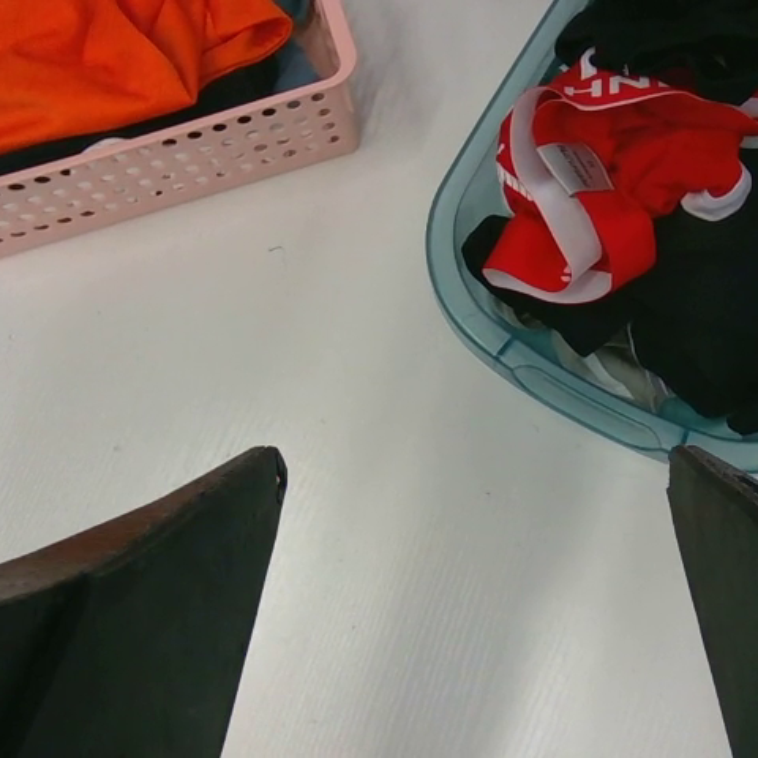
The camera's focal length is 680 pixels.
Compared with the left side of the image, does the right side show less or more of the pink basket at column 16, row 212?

less

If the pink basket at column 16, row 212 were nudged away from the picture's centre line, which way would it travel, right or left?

left

